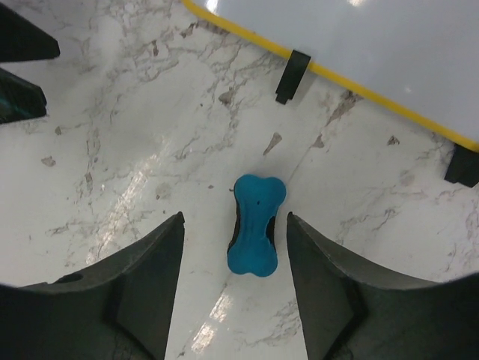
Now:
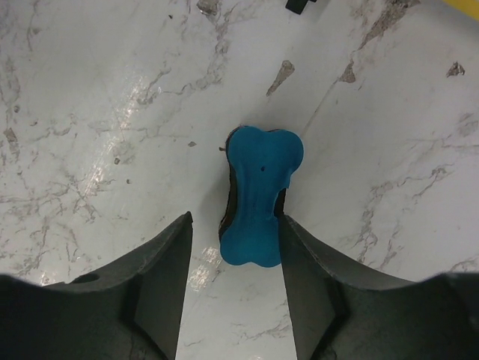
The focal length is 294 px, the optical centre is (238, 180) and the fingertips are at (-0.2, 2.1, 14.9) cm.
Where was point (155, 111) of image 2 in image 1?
[187, 164]
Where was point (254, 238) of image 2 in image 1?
[251, 253]
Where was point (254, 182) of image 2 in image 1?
[252, 212]
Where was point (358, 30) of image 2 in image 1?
[323, 114]
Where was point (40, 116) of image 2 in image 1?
[110, 165]
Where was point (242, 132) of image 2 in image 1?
[245, 178]
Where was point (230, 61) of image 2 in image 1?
[239, 132]
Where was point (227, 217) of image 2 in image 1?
[233, 239]
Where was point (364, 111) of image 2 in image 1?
[331, 167]
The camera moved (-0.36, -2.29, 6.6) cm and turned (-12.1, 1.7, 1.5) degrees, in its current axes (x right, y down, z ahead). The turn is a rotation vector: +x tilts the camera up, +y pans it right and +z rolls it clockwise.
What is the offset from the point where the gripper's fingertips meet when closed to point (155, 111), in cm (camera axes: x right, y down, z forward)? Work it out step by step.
Same point in image 1: (187, 164)
Lens distortion: small
Corrected for the turn = (187, 164) rotated by (12.1, -1.7, -1.5) degrees = (175, 101)
Disparity in x = 175 - 155 = 20 px
Pixels from centre = 175 - 238 = -63 px
Depth = (focal length · move right - pixels from centre · move ahead) / disparity = (294 · (-0.36) - (-63) · 6.6) / 20 = (-105.84 - (-415.8)) / 20 = 309.96 / 20 = 15.5 cm
Right of the camera = (x - centre x) · depth / focal length = (155 - 238) · 15.5 / 294 = -4.4 cm
Down from the camera = (y - centre y) · depth / focal length = (111 - 180) · 15.5 / 294 = -3.6 cm
From the fingertips = (right, down, depth) - fingertips = (-4.4, -3.6, 15.5) - (-0.2, 2.1, 14.9) = (-4.2, -5.7, 0.6) cm
Is that point where the fingertips would close? no
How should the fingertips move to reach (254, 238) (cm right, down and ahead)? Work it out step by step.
Same point in image 1: (251, 253)
Lens distortion: small
Corrected for the turn = (251, 253) rotated by (12.1, -1.7, -1.5) degrees = (243, 189)
Disparity in y = 189 - 238 = -49 px
Pixels from centre = 189 - 180 = 9 px
Depth = (focal length · move down - pixels from centre · move ahead) / disparity = (294 · (-2.29) - 9 · 6.6) / (-49) = (-673.26 - 59.4) / (-49) = -732.66 / (-49) = 15.0 cm
Right of the camera = (x - centre x) · depth / focal length = (254 - 238) · 15.0 / 294 = 0.8 cm
Down from the camera = (y - centre y) · depth / focal length = (238 - 180) · 15.0 / 294 = 3.0 cm
From the fingertips = (right, down, depth) - fingertips = (0.8, 3.0, 15.0) - (-0.2, 2.1, 14.9) = (1.0, 0.9, 0.1) cm
Is that point where the fingertips would close? yes
